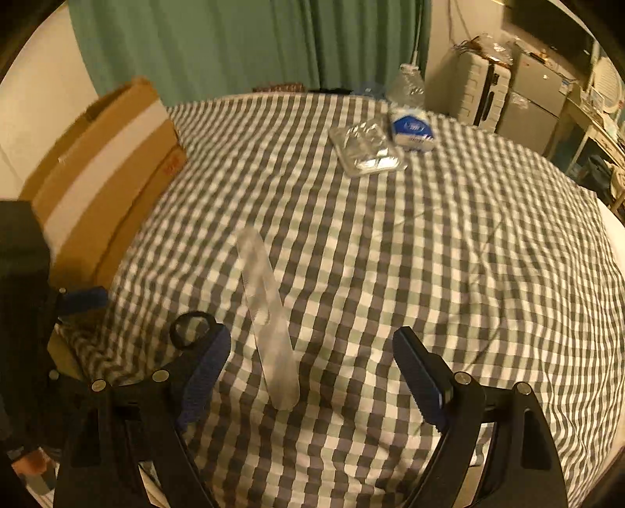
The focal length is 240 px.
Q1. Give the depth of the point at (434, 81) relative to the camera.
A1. Around 1181 mm

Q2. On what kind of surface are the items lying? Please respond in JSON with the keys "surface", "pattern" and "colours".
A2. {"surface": "cloth", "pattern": "checked", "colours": ["black", "white"]}

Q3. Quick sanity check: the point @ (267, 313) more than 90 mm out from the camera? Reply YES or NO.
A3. YES

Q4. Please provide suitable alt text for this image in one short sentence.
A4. A robotic gripper reaches over a checked cloth holding a few scattered items.

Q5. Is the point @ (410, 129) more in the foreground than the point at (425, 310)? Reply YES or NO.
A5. NO

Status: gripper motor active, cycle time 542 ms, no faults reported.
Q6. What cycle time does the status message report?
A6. 542 ms

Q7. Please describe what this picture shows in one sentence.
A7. Two dark gripper fingers are positioned over a black-and-white checked cloth on which lie a long translucent strip, a black ring-shaped item, a clear plastic package and a clear bottle with a blue-and-white label, with a cardboard box at the left.

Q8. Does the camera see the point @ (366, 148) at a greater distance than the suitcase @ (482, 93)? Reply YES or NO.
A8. NO

